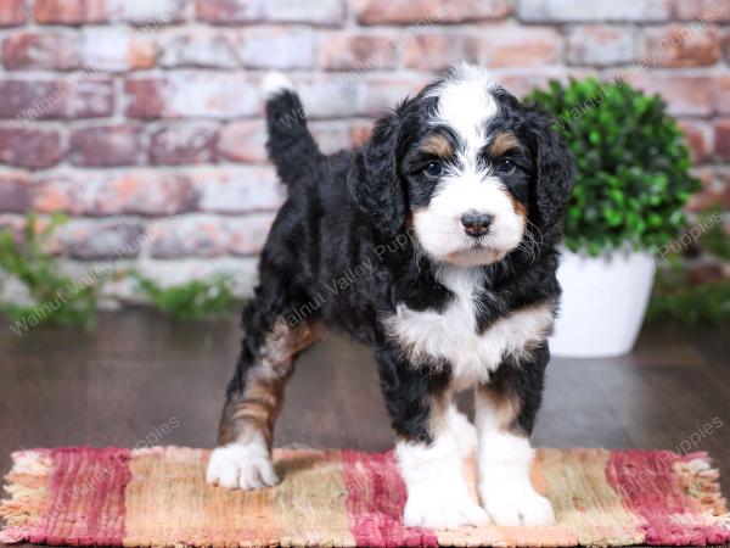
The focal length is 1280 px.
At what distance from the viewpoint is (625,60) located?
527 cm

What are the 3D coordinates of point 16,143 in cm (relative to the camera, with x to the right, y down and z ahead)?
(-142, -53, 523)

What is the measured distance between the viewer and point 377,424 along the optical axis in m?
3.97

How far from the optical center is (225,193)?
5324 millimetres

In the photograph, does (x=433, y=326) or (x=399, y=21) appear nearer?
(x=433, y=326)

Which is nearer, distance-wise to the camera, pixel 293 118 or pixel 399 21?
pixel 293 118

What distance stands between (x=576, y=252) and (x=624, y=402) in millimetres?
641

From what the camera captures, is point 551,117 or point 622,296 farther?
point 622,296

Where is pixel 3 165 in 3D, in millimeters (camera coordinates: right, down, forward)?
(-1481, -446, 5258)

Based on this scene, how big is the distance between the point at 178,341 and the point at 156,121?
0.95 meters

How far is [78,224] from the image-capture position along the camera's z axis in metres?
5.34

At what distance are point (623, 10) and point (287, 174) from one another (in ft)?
7.43

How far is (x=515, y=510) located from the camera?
301 cm

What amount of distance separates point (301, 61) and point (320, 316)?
82.2 inches

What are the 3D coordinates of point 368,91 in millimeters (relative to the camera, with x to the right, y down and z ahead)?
(12, -737, 5203)

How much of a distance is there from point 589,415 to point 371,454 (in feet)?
2.83

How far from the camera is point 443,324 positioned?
293 cm

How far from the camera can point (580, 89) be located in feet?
15.0

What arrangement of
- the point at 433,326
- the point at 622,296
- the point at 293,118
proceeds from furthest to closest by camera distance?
the point at 622,296, the point at 293,118, the point at 433,326

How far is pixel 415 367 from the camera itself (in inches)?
116

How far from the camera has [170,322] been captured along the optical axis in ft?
17.1

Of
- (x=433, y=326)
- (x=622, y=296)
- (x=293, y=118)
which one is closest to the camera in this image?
(x=433, y=326)

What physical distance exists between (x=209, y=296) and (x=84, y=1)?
129 cm
